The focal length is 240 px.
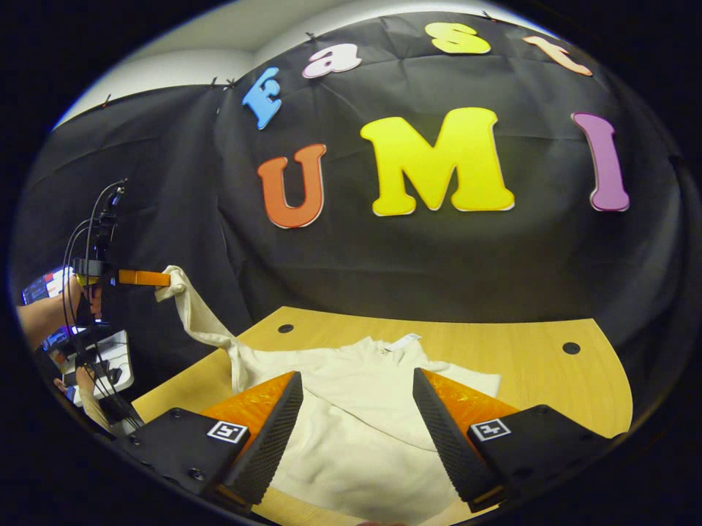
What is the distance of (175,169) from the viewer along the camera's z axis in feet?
2.367

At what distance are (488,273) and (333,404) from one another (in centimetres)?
50.7

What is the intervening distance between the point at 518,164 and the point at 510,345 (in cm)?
50.5

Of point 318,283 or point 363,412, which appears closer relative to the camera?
point 363,412

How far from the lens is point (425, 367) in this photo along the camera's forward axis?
17.51 inches

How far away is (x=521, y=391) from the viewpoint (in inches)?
11.62

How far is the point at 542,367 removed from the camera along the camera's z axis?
33.3 cm

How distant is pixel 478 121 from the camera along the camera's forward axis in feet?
1.339

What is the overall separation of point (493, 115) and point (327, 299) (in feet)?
2.735

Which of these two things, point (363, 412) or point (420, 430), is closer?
point (420, 430)

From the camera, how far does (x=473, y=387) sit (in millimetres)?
345

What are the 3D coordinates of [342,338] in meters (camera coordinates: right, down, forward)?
(-0.025, 0.249, 0.648)

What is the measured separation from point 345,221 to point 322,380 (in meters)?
0.494

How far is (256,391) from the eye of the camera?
0.109m

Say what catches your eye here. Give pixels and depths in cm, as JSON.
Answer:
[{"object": "cream long-sleeved garment", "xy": [357, 431], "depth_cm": 29.2}, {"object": "wooden table", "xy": [518, 365], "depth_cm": 37.5}]

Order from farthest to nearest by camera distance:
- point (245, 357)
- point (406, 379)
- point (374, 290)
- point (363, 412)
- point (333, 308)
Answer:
point (333, 308), point (374, 290), point (245, 357), point (406, 379), point (363, 412)

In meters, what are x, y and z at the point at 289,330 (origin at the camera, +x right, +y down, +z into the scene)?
(-0.204, 0.253, 0.732)

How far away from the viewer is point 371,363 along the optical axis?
1.620ft
